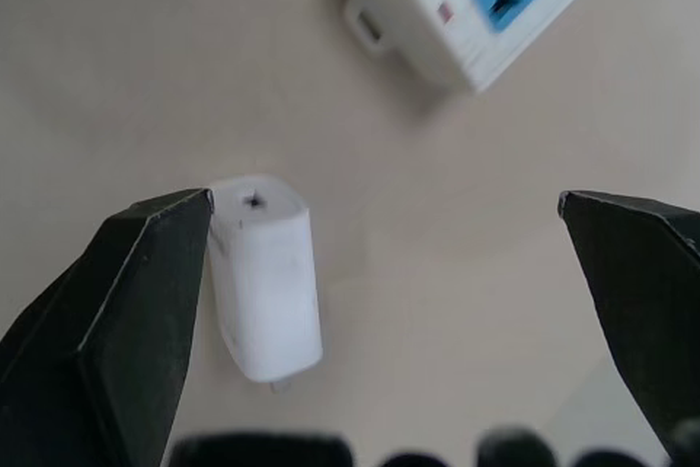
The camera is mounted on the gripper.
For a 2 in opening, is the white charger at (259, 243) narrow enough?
yes
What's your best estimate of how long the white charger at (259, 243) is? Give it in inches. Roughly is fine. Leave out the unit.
2
